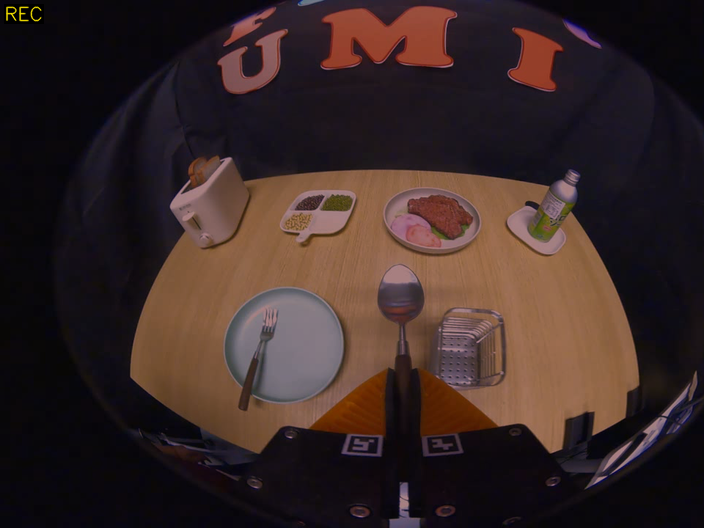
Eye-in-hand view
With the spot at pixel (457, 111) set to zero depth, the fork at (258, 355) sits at -16.0 cm.
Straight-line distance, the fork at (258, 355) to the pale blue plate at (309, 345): 8.5 cm.
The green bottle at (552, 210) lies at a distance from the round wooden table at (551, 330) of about 25.0 cm.
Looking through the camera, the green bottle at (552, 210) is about 31.2 cm away.
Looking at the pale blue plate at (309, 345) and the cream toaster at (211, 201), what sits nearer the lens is the pale blue plate.
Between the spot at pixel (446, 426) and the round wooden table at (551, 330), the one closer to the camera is the spot at pixel (446, 426).
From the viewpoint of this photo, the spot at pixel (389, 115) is 54.6 cm away.
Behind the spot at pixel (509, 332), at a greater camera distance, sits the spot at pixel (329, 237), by 19.5 cm.
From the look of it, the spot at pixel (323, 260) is 44.5 cm from the camera.
